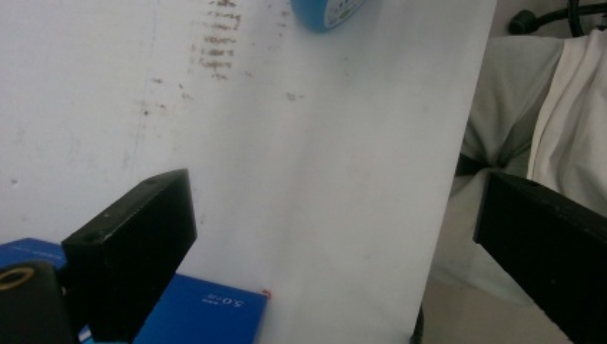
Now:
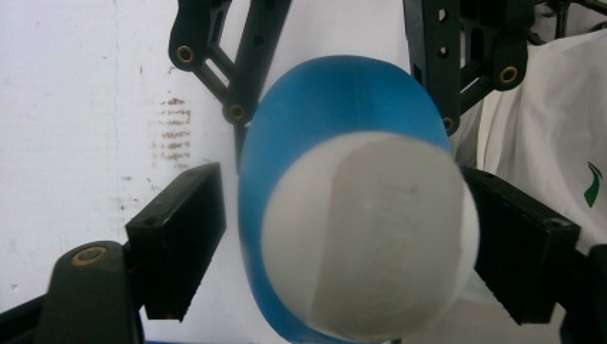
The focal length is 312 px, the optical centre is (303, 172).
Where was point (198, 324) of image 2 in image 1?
[207, 258]
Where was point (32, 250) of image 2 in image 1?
[39, 144]
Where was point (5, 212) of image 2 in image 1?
[17, 98]
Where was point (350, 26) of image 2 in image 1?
out of view
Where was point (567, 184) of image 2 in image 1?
out of view
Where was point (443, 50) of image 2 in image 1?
moved
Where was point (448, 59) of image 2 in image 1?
moved
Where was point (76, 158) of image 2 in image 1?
[105, 49]
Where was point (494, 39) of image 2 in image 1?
moved
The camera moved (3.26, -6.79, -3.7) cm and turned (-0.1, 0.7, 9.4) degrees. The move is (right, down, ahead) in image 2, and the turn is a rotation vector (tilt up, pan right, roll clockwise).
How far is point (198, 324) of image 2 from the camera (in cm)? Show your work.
In image 1: (207, 258)
Lens distortion: small
Corrected for the turn = (207, 258) rotated by (0.1, -0.7, -9.4) degrees = (218, 273)
Parallax in y = 273 - 324 = -51 px
Pixels from centre = 273 - 172 = 101 px
Depth = (focal length * move down - pixels from centre * move ahead) / parallax = (312 * (-6.79) - 101 * (-3.7)) / (-51) = (-2118.48 - (-373.7)) / (-51) = -1744.78 / (-51) = 34.2 cm
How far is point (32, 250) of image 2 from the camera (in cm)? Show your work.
In image 1: (39, 144)
Lens distortion: small
Corrected for the turn = (39, 144) rotated by (0.1, -0.7, -9.4) degrees = (31, 187)
Parallax in y = 187 - 250 = -63 px
Pixels from centre = 187 - 172 = 15 px
Depth = (focal length * move down - pixels from centre * move ahead) / parallax = (312 * (-6.79) - 15 * (-3.7)) / (-63) = (-2118.48 - (-55.5)) / (-63) = -2062.98 / (-63) = 32.7 cm
